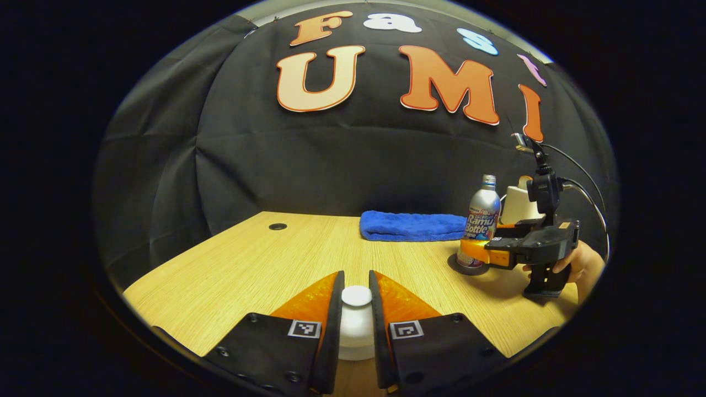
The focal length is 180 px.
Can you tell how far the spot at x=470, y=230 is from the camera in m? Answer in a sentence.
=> The depth is 0.266 metres.
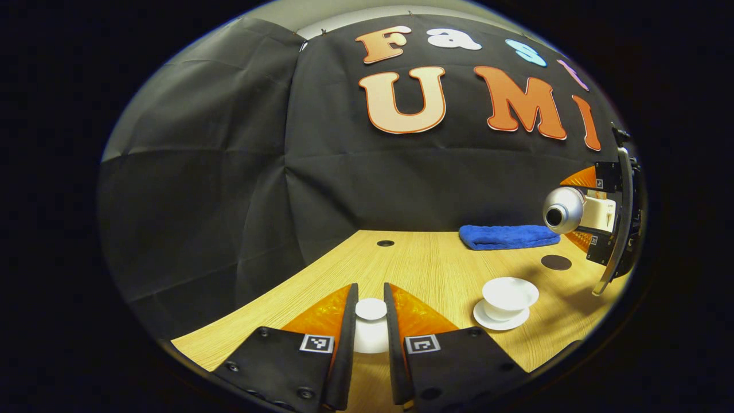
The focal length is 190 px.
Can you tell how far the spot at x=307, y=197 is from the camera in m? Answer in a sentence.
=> The depth is 0.692 metres.
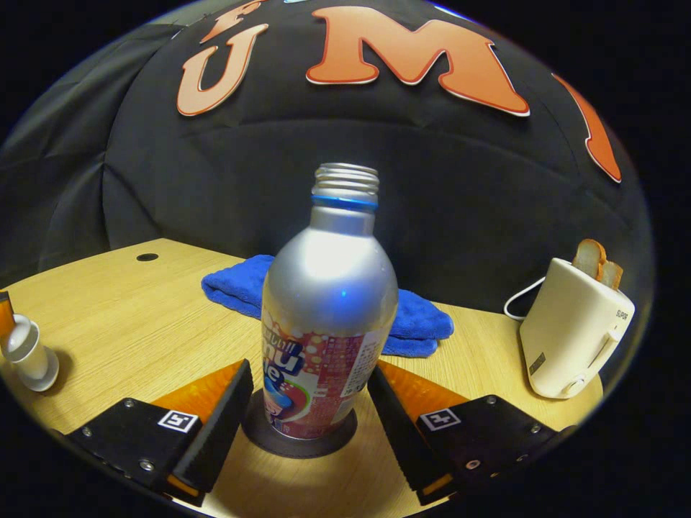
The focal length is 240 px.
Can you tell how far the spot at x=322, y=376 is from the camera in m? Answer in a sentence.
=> The depth is 0.087 metres.
